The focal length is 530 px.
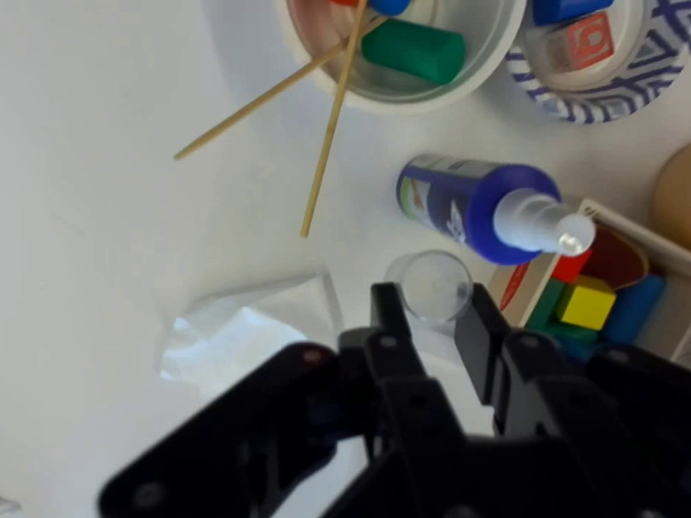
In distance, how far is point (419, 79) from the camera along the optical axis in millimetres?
346

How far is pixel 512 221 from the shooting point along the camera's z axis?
0.816 ft

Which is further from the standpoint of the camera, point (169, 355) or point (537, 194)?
point (169, 355)

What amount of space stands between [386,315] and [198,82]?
0.278 metres

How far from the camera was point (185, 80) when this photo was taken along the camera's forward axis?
1.174 feet

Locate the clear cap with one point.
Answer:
(437, 287)

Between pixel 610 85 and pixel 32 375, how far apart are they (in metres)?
0.484

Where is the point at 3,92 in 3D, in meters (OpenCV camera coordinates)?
(-0.224, -0.109, 0.340)

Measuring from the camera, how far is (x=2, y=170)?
0.351 meters

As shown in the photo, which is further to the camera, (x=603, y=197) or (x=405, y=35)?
(x=603, y=197)

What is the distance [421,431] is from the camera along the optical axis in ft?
0.293

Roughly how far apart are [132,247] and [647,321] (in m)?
0.413

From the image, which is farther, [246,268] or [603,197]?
[603,197]

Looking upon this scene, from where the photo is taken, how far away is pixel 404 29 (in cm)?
33.3

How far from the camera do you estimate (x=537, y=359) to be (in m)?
0.121

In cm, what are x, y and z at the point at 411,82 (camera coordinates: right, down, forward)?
(4.3, -11.6, 34.8)

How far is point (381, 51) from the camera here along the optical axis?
344mm

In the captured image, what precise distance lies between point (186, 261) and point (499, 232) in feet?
0.755
